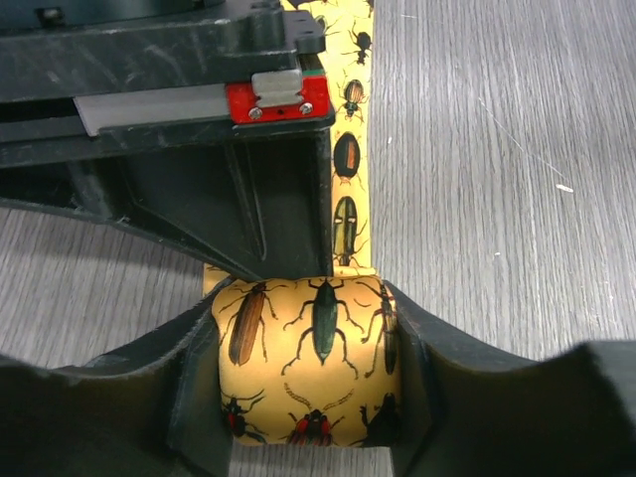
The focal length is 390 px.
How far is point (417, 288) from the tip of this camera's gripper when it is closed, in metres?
0.048

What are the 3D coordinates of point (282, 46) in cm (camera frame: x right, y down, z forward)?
(-0.7, -3.6, 7.2)

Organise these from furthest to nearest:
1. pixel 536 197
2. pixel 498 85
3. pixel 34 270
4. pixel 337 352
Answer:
pixel 498 85
pixel 536 197
pixel 34 270
pixel 337 352

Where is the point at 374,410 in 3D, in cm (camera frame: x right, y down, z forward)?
(1.4, 4.3, 9.8)

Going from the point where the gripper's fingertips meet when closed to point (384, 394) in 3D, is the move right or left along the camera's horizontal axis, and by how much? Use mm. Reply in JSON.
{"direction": "right", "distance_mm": 20}

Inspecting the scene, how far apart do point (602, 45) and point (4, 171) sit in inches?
11.72

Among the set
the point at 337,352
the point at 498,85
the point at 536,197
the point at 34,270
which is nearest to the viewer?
the point at 337,352

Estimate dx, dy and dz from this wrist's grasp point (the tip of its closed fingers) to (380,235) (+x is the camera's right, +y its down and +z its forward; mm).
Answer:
(30, -21, 23)

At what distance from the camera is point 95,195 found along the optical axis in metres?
0.096

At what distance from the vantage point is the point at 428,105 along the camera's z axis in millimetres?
200

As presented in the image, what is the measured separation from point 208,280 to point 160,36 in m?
0.101

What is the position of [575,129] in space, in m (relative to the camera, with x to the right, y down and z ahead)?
(0.136, -0.059, 0.205)

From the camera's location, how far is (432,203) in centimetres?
18.1

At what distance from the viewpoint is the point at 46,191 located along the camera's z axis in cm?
9.7

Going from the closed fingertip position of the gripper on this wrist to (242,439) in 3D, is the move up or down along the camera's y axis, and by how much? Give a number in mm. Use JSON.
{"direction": "down", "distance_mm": 34}

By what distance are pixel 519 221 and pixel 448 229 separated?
0.118 ft

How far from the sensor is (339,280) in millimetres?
114

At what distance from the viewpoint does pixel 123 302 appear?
0.152 metres

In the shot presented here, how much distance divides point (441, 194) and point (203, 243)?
0.116 meters

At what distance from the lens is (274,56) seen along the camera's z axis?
0.231 ft

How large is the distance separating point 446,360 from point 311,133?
54 mm

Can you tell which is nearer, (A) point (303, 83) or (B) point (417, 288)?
(A) point (303, 83)

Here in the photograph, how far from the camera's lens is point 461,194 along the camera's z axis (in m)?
0.184

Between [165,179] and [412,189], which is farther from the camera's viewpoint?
[412,189]

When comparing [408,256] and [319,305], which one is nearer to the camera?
[319,305]

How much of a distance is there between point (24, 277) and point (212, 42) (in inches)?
5.35

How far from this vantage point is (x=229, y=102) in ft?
0.257
